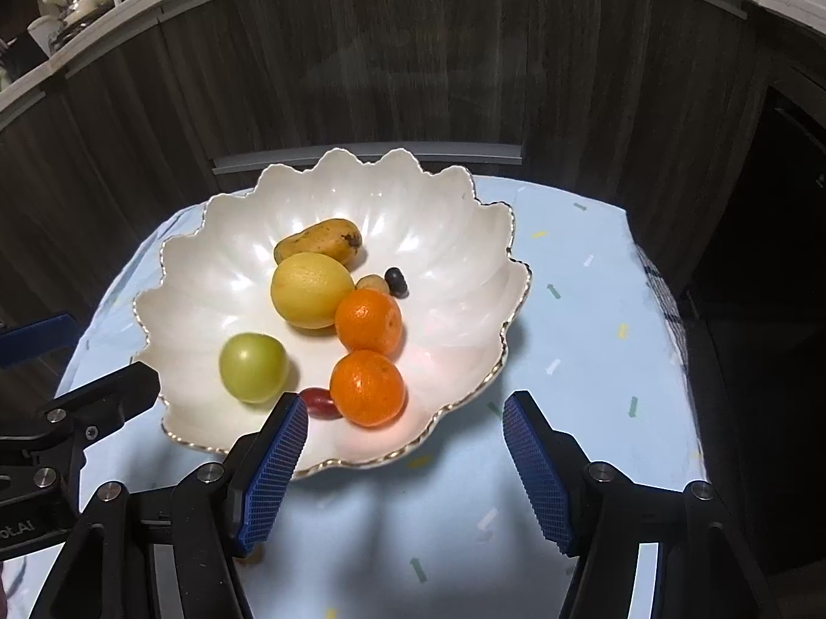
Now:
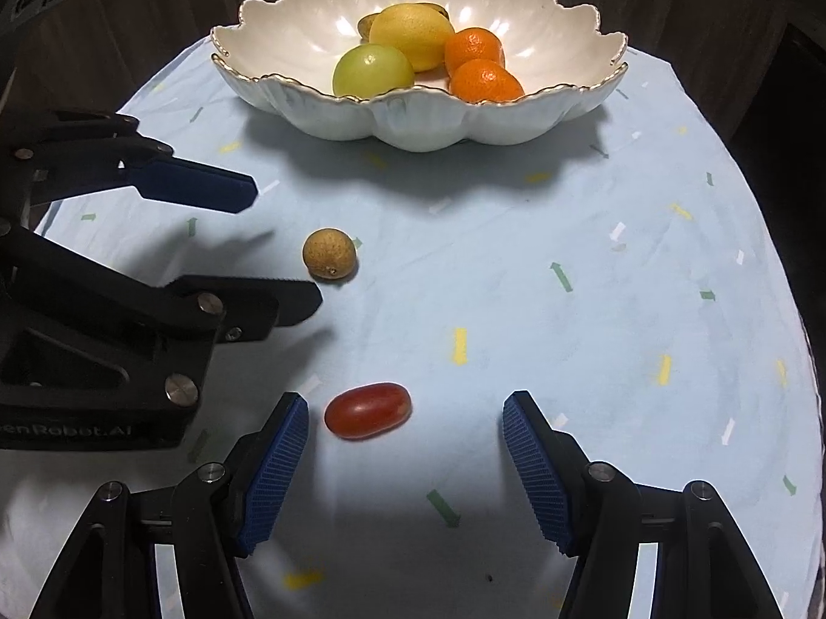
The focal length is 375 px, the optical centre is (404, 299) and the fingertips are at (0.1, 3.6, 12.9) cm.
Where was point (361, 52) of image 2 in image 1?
[238, 345]
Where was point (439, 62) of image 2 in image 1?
[337, 322]
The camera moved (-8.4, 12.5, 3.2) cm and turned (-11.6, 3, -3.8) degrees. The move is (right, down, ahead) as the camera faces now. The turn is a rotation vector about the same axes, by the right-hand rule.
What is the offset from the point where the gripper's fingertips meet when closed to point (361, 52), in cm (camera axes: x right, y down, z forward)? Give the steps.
Same point in image 1: (238, 345)
Lens distortion: too large to triangulate
Depth by eye ≈ 17.6 cm
Right of the camera ≈ -2.4 cm
Down from the camera ≈ -13.9 cm
Offset = (right, down, depth) − fingertips = (-2.4, -13.9, 17.6) − (0.1, 3.6, 12.9) = (-2.5, -17.5, 4.7) cm
Between the fingers? no
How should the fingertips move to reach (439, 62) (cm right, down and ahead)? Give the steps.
Same point in image 1: (337, 322)
Lens distortion: too large to triangulate
Depth by eye ≈ 22.1 cm
Right of the camera ≈ 2.5 cm
Down from the camera ≈ -16.4 cm
Offset = (right, down, depth) − fingertips = (2.5, -16.4, 22.1) − (0.1, 3.6, 12.9) = (2.4, -20.0, 9.2) cm
Between the fingers? no
